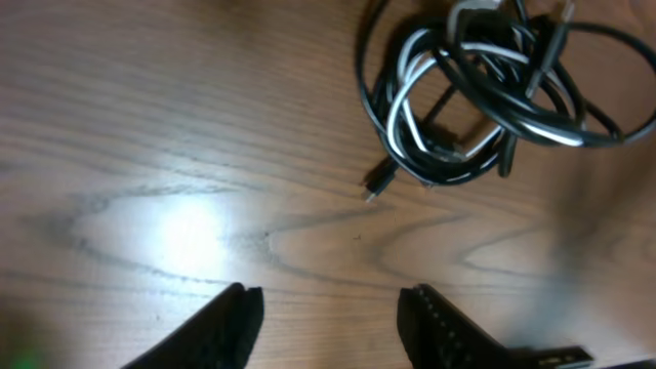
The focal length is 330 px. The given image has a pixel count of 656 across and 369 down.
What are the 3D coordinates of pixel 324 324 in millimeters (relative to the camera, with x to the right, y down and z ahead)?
(-5, 121, 289)

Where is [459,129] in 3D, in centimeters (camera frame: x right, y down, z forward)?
(9.6, -4.1, 24.6)

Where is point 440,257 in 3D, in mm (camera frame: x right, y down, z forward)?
(100, 66, 303)

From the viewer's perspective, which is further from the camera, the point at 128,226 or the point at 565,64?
the point at 565,64

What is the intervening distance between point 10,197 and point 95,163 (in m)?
0.04

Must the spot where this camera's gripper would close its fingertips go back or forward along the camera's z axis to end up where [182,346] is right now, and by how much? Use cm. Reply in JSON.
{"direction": "back", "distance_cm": 3.5}

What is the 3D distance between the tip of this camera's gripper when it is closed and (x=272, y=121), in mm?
128

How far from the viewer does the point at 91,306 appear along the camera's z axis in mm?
208

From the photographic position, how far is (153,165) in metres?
0.18

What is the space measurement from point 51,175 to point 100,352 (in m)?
0.13

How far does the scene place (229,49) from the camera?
0.565 ft

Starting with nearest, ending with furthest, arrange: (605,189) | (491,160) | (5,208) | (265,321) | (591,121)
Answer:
(5,208) → (491,160) → (265,321) → (591,121) → (605,189)

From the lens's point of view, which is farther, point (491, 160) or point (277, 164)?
point (491, 160)

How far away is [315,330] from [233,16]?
0.810 ft

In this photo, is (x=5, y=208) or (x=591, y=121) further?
(x=591, y=121)

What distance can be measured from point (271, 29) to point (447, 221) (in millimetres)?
206

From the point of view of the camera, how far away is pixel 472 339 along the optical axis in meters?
0.06

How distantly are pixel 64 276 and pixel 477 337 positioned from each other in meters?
0.23

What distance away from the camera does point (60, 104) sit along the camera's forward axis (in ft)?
0.52

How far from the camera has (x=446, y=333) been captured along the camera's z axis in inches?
2.66

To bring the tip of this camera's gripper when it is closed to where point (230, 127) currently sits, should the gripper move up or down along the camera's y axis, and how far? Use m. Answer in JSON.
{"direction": "up", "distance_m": 0.066}

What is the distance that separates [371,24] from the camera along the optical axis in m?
0.19

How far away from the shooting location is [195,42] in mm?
166

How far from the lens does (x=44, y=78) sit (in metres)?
0.15

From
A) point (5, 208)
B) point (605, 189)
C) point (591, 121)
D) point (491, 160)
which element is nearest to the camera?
point (5, 208)

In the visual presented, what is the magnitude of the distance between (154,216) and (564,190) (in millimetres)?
356

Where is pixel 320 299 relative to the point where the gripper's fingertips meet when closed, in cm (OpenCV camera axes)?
(-0.7, 6.1, 17.9)
